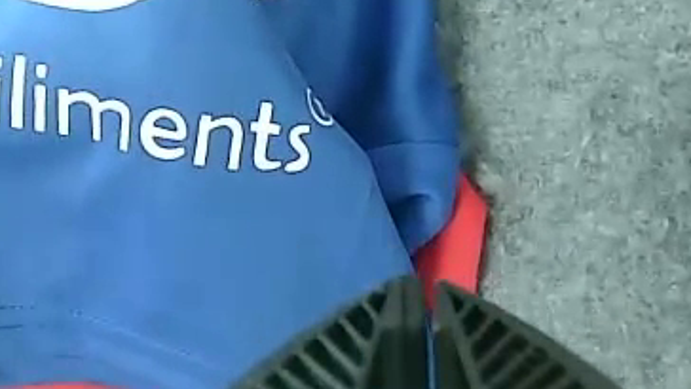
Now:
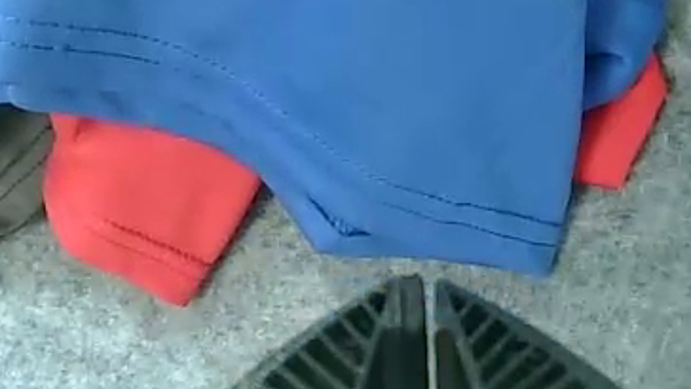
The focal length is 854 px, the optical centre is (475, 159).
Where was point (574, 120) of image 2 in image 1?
[402, 263]
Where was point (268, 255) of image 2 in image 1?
out of view
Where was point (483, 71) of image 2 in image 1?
[296, 246]
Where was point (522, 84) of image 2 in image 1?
[337, 246]
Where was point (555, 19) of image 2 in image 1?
[344, 185]
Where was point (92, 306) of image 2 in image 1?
out of view
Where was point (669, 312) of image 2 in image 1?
out of view
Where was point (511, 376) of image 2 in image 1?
on the gripper
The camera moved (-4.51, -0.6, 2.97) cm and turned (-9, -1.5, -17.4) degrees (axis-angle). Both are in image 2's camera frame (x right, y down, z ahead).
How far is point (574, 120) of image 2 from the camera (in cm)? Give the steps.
Same point in image 1: (402, 263)
Lens distortion: small
With the camera's turn undone = (402, 263) rotated by (9, 1.5, 17.4) degrees = (417, 107)
Parallax in x = 417 - 574 = -157 px
Pixels from centre = 417 - 475 = -58 px
Depth = (focal length · move right - pixels from centre · move ahead) / parallax = (854 · (-4.51) - (-58) · 2.97) / (-157) = (-3851.54 - (-172.26)) / (-157) = -3679.28 / (-157) = 23.4 cm
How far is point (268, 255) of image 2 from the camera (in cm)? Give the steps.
Same point in image 1: out of view, so can't triangulate
Estimated depth ≈ 28.4 cm
